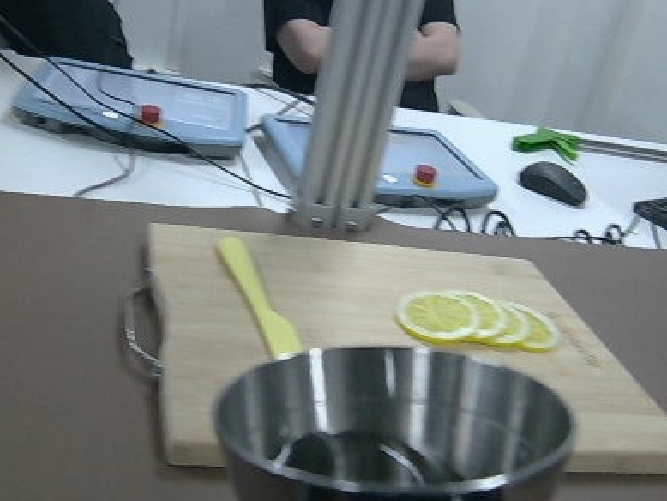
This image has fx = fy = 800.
Query: I wonder if point column 283, row 108 is further away from the camera than point column 227, row 374.
Result: Yes
Query: What is the true 3D distance from point column 232, row 369 to point column 549, row 474? I need it in cm. Round it.
Result: 47 centimetres
Query: Guess how far point column 2, row 90 is from the lens. I need it in cm. Round it.
Result: 111 centimetres
